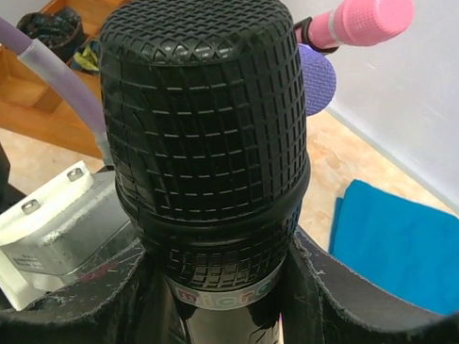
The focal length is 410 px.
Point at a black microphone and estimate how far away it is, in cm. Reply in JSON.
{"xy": [204, 95], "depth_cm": 7.0}
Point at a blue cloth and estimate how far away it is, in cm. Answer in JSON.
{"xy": [439, 260], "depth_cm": 48.8}
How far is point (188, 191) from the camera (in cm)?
8.1
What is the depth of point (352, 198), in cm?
50.9
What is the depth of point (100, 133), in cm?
15.4
